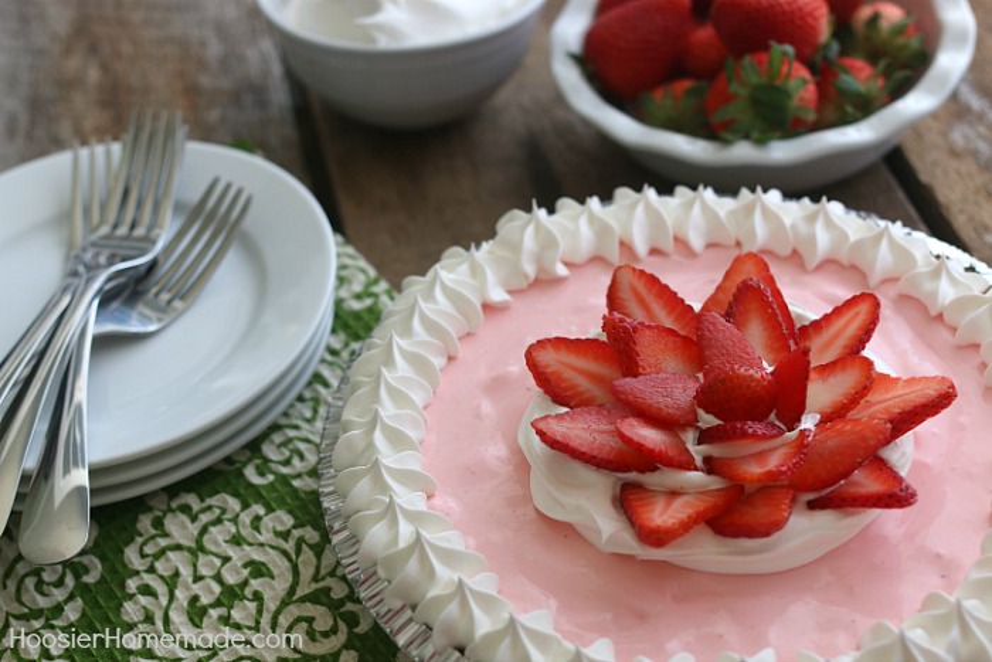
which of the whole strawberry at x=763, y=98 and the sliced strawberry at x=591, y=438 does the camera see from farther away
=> The whole strawberry
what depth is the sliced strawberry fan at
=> Approx. 52.5 cm
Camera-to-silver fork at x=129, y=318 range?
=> Approx. 65.0 cm
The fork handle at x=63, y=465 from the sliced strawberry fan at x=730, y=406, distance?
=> Approx. 21.9 cm
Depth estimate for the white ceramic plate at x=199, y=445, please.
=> Approx. 60.8 cm
